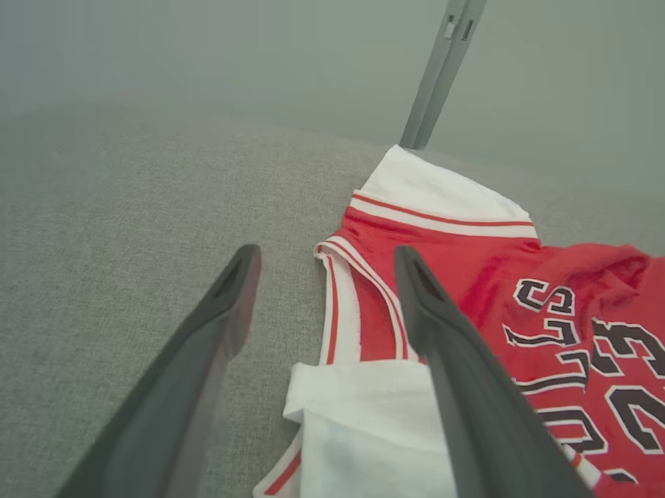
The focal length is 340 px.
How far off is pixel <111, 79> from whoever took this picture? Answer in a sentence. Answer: I'd say 63.8 cm.
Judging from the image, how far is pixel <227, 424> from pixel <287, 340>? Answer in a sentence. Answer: It's about 5.3 cm.
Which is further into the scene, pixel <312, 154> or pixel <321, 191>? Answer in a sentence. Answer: Pixel <312, 154>, it's more distant.
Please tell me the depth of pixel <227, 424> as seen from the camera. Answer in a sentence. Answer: It's roughly 16.1 cm from the lens.
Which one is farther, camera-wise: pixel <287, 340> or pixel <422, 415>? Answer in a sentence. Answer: Pixel <287, 340>, it's more distant.
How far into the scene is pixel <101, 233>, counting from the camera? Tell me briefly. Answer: Roughly 22.6 cm.
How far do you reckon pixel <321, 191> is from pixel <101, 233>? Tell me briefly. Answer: Close to 17.8 cm.
